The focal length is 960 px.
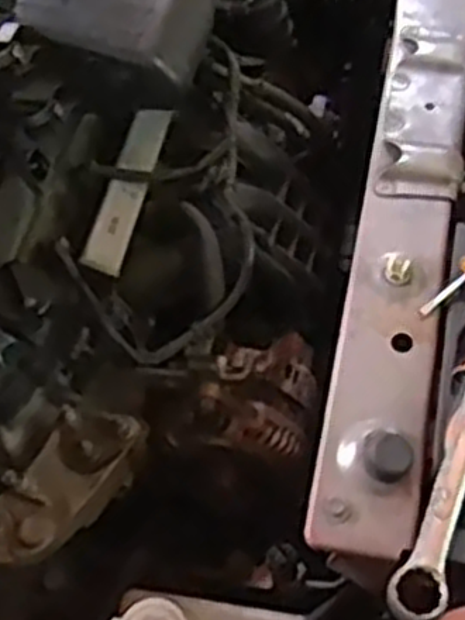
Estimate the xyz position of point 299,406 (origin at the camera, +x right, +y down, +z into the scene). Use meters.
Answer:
(0.057, 0.081, 0.824)

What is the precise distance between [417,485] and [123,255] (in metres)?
0.31

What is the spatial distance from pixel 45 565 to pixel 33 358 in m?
0.15

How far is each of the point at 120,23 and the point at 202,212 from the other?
0.550ft

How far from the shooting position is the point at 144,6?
761 millimetres

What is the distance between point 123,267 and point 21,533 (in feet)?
0.71

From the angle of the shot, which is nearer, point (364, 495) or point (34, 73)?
point (364, 495)

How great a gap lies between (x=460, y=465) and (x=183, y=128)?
41.9 centimetres

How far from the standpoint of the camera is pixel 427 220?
0.73 m

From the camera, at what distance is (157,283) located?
81.5cm

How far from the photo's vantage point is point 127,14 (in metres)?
0.75

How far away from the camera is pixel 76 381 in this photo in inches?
32.21

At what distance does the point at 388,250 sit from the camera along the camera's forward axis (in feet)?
2.37

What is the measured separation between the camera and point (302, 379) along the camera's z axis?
83.4 centimetres

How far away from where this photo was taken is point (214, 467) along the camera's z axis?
2.706 feet

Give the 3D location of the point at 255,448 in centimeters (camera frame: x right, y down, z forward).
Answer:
(2.0, 11.2, 80.2)

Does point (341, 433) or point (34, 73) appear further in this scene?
point (34, 73)

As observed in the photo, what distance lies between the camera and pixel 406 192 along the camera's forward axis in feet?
2.44

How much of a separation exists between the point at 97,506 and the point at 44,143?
0.30 metres

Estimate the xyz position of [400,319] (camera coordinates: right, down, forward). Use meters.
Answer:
(0.121, 0.006, 0.687)
